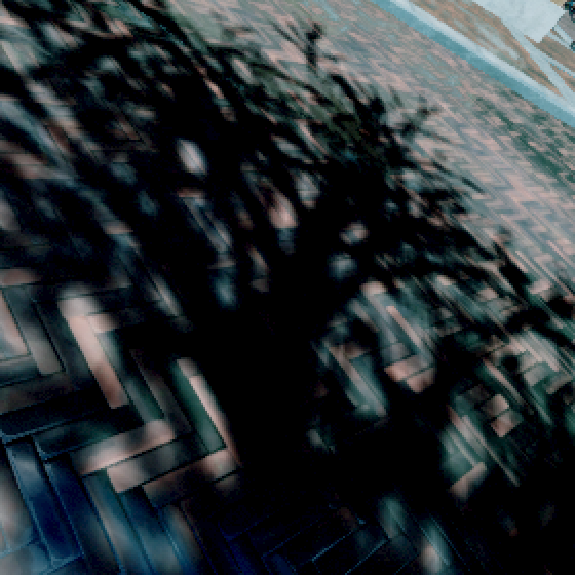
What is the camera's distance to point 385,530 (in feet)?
8.10

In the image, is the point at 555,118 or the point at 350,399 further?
the point at 555,118

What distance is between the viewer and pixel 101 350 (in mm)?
2250

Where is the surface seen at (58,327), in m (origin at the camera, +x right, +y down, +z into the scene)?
(-0.77, 0.12, 2.21)

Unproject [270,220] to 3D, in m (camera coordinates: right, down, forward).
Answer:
(-0.10, -0.37, 3.40)

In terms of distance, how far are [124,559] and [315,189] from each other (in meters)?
2.51

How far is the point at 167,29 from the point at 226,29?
30.6 inches

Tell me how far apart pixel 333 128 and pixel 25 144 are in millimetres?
2594

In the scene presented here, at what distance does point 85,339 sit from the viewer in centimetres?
224

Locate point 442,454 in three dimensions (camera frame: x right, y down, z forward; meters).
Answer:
(0.63, 0.65, 2.93)

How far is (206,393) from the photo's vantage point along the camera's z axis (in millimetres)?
2397

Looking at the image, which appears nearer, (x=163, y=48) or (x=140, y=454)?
(x=140, y=454)

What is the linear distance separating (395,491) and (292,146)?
2.28 metres

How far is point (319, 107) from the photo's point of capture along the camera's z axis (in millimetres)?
4899

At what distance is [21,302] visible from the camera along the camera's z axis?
2.18 meters

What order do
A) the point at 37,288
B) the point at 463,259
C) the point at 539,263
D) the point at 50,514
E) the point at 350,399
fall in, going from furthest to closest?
the point at 539,263 → the point at 463,259 → the point at 350,399 → the point at 37,288 → the point at 50,514

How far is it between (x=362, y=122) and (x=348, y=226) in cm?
170

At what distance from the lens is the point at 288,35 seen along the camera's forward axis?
5.74 metres

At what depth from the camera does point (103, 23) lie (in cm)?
389

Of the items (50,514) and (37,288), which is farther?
(37,288)

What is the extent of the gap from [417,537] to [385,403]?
21.8 inches

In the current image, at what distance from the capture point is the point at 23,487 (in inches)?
71.7

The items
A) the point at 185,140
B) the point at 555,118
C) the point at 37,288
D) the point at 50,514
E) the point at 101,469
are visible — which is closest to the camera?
the point at 50,514
